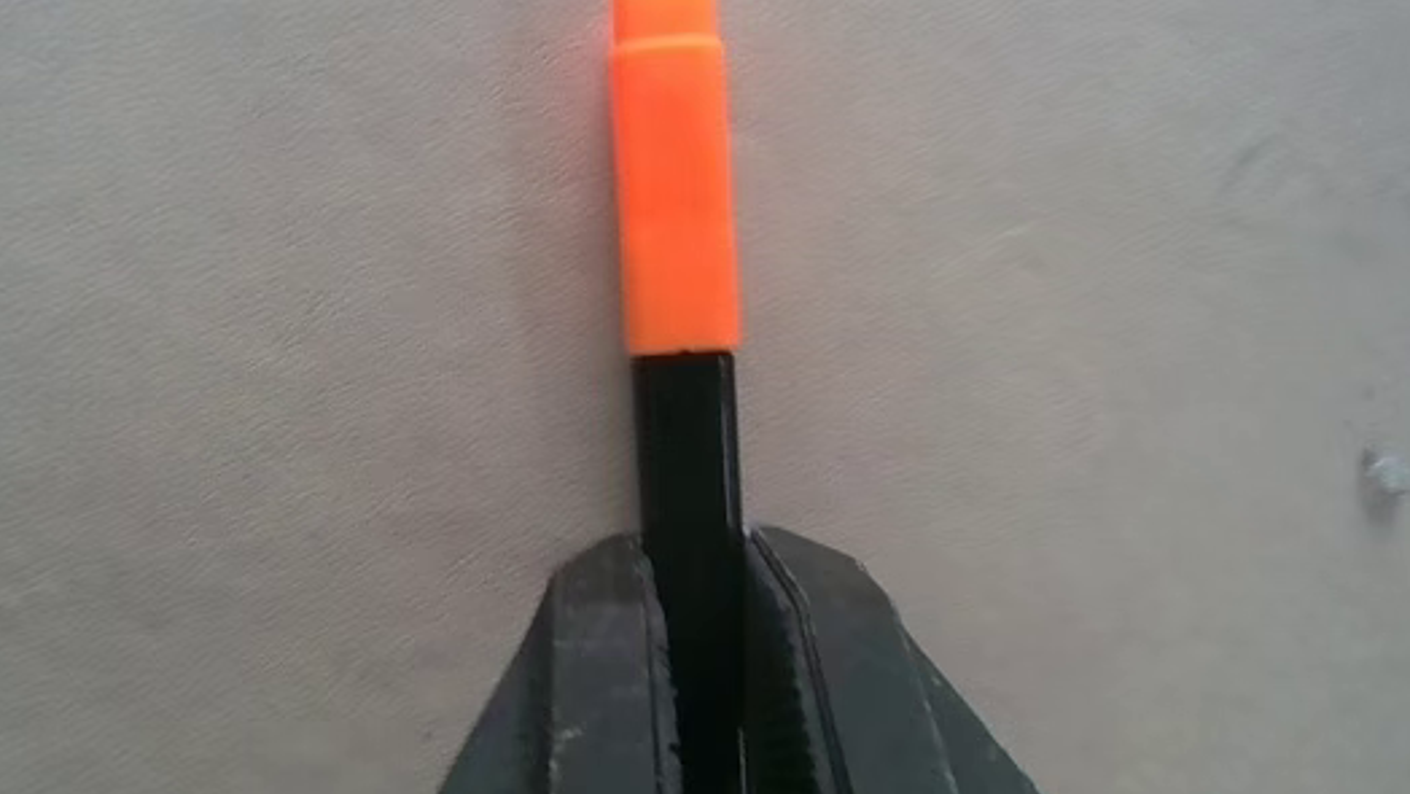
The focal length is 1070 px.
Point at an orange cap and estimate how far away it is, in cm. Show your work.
Location: (671, 157)
Edges: (611, 164), (732, 158)
Size in pixels = sqrt((732 - 611)**2 + (164 - 158)**2) = 121 px
True size ~ 1.1 cm
Distance from the camera = focal length * true size / size in pixels = 1070 * 1.1 / 121 = 9.7 cm
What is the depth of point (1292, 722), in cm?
11.4
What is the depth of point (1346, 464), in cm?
11.3
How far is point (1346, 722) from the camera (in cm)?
11.5
